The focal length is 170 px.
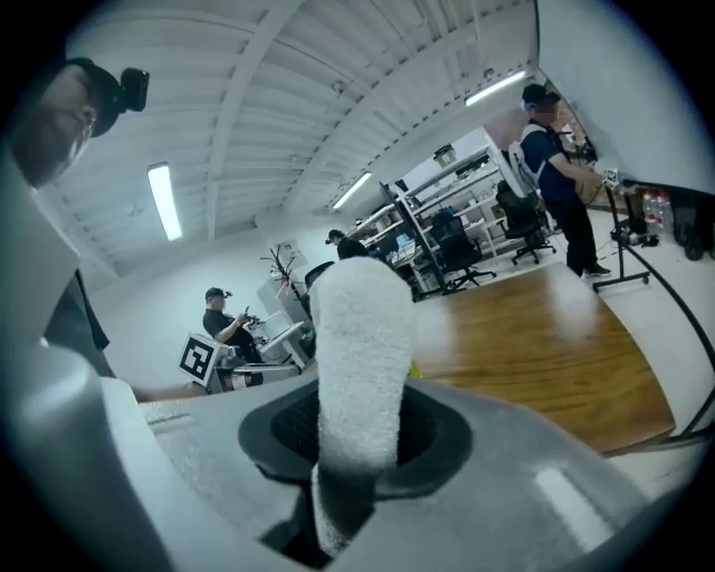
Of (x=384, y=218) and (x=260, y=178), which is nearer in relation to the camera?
(x=260, y=178)

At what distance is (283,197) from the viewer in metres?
2.896

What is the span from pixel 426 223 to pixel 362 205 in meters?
2.056

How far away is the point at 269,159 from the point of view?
71.58 inches

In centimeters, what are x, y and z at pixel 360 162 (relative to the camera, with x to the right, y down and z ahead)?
(-0.6, -258.6, 301.6)

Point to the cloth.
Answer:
(355, 335)

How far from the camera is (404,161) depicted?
10.573 feet

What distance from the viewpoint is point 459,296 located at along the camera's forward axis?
1.991 ft

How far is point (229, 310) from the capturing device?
7.458 ft

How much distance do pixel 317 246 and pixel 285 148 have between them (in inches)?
83.30

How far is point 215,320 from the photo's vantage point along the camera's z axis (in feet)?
4.356

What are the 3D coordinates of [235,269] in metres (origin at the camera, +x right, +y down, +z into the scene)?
(-2.140, -0.310, 2.494)

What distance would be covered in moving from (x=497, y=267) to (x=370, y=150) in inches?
120.67

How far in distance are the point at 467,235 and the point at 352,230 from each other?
2584 millimetres

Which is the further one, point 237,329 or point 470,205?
point 470,205

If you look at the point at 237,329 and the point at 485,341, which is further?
the point at 237,329

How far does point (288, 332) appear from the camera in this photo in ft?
6.121

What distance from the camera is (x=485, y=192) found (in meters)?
2.361
